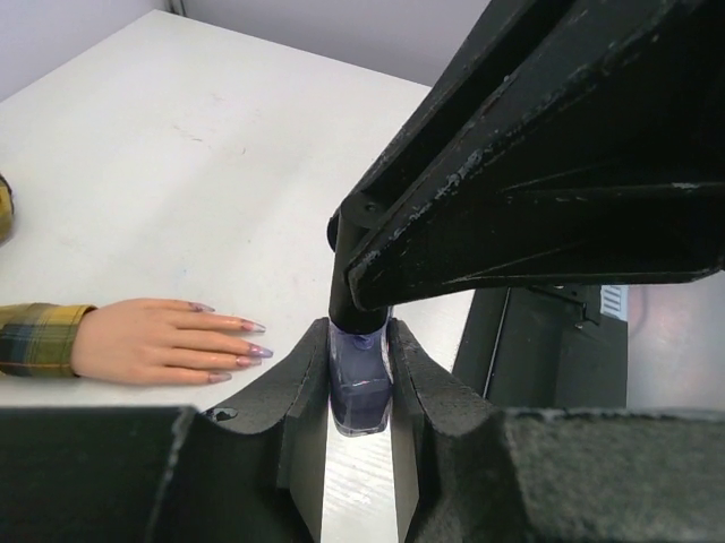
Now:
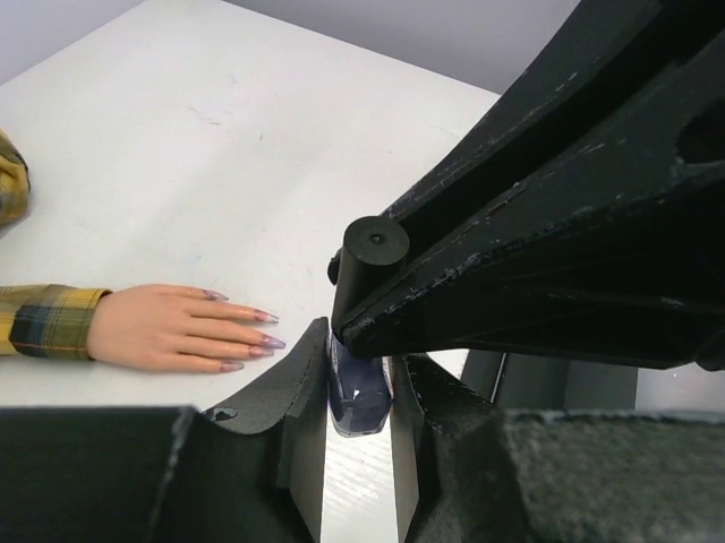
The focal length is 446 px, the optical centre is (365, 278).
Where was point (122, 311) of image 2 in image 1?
[107, 326]
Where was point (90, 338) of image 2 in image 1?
[74, 354]
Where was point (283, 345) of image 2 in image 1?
[271, 354]
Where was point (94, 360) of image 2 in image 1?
[79, 376]
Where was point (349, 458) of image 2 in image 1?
[340, 464]
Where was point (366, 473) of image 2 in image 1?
[358, 478]
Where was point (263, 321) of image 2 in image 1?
[249, 331]
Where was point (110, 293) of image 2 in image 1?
[94, 309]
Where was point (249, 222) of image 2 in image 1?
[234, 234]
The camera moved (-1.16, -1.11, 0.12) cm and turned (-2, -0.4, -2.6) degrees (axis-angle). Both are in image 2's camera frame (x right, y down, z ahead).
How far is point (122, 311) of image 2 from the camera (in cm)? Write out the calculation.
Match in image 1: (107, 326)
Lens distortion: small
With the camera's turn undone = (107, 326) rotated by (2, 0.4, 2.6) degrees = (110, 299)
Shift in x = 110 − 122 = -12 px
Pixels from centre = 110 − 365 = -255 px
Depth = (focal length × move right − pixels from centre × move ahead) ÷ shift = (446 × (-1.16) − (-255) × 0.12) ÷ (-12) = (-517.36 − (-30.6)) ÷ (-12) = -486.76 ÷ (-12) = 40.6 cm
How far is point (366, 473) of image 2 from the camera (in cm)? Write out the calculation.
Match in image 1: (358, 478)
Lens distortion: small
With the camera's turn undone = (358, 478) rotated by (2, 0.4, 2.6) degrees = (353, 459)
Shift in y = 459 − 473 = -14 px
Pixels from centre = 459 − 278 = 181 px
Depth = (focal length × move down − pixels from centre × move ahead) ÷ shift = (446 × (-1.11) − 181 × 0.12) ÷ (-14) = (-495.06 − 21.72) ÷ (-14) = -516.78 ÷ (-14) = 36.9 cm
